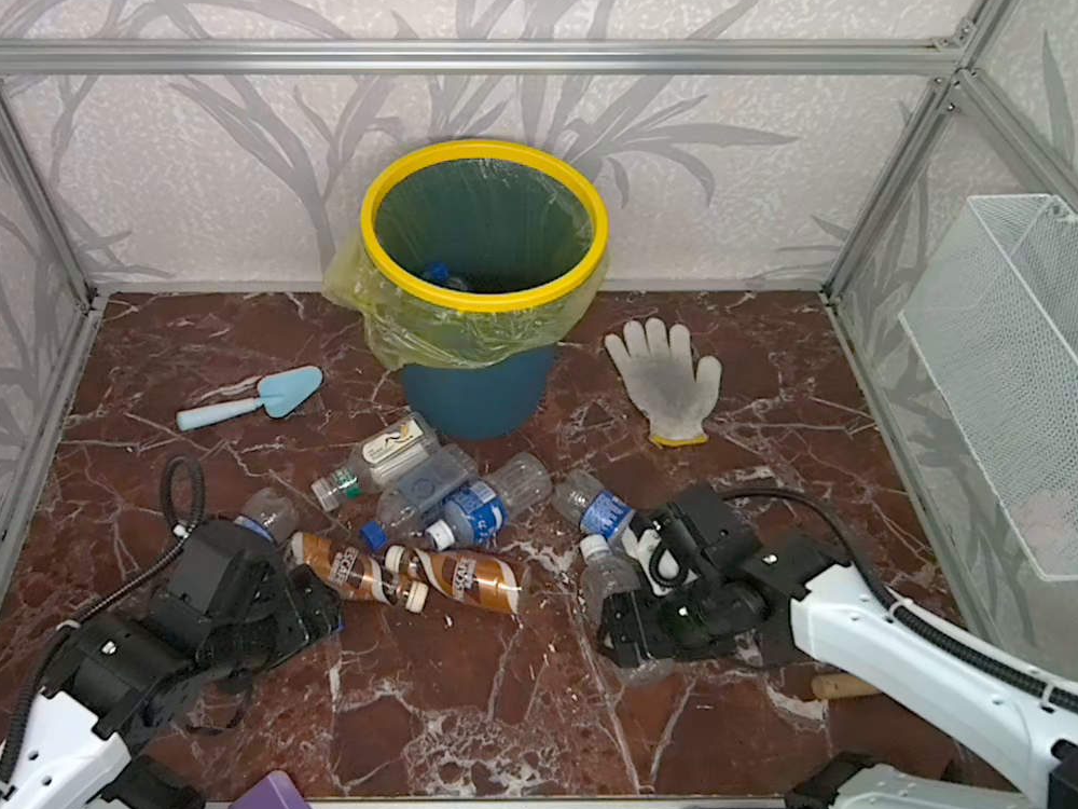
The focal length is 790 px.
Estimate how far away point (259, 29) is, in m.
0.965
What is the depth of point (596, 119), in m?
1.068
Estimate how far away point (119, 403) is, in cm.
110.4
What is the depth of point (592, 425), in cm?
108.1
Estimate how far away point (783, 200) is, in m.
1.175
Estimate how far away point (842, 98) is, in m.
1.045
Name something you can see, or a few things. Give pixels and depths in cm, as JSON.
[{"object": "brown coffee bottle", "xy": [488, 580], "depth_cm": 87.3}, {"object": "teal bin with yellow rim", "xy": [474, 224], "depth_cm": 101.7}, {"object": "white knitted work glove", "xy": [677, 389], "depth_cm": 110.5}, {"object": "clear bottle green cap", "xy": [341, 485], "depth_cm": 97.4}, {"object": "yellow plastic bin liner", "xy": [459, 254], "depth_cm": 103.1}, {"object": "square clear bottle blue cap", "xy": [436, 479], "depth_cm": 96.7}]
